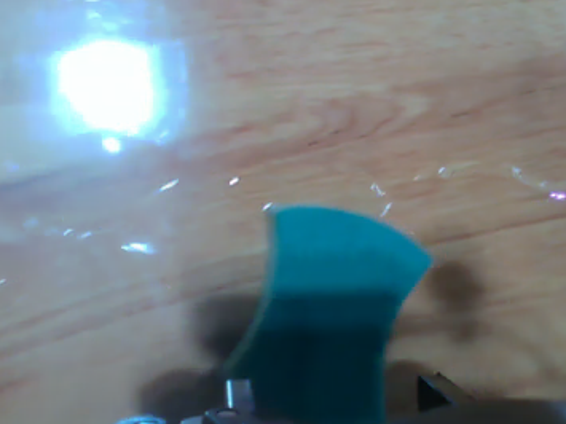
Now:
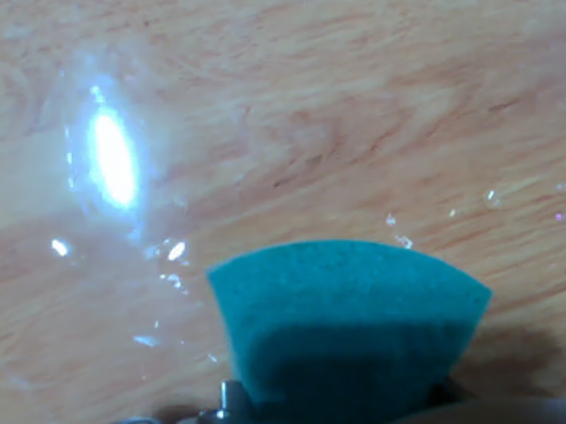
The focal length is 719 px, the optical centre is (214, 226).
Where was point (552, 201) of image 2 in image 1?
[479, 179]
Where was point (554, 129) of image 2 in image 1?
[488, 134]
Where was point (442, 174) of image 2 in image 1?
[414, 152]
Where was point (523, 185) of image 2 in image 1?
[463, 166]
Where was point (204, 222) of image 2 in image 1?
[261, 161]
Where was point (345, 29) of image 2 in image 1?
[368, 50]
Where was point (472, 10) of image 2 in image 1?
[450, 50]
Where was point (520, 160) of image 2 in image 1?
[464, 150]
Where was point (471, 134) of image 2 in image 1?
[436, 129]
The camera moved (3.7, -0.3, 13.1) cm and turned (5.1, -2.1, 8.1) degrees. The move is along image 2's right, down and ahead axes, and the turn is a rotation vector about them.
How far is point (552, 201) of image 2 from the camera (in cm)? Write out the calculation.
Same point in image 1: (479, 179)
Lens distortion: small
With the camera's turn undone = (479, 179) rotated by (-5.1, 2.1, -8.1) degrees = (503, 204)
Disparity in x = 503 - 552 = -49 px
Pixels from centre = 503 - 214 = 289 px
Depth = (focal length * move right - pixels from centre * move ahead) / disparity = (719 * 3.7 - 289 * 13.1) / (-49) = (2660.3 - 3785.9) / (-49) = -1125.6 / (-49) = 23.0 cm
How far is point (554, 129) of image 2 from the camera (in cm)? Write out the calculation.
Same point in image 1: (488, 134)
Lens distortion: small
With the camera's turn undone = (488, 134) rotated by (-5.1, 2.1, -8.1) degrees = (504, 158)
Disparity in x = 504 - 554 = -50 px
Pixels from centre = 504 - 214 = 290 px
Depth = (focal length * move right - pixels from centre * move ahead) / disparity = (719 * 3.7 - 290 * 13.1) / (-50) = (2660.3 - 3799) / (-50) = -1138.7 / (-50) = 22.8 cm
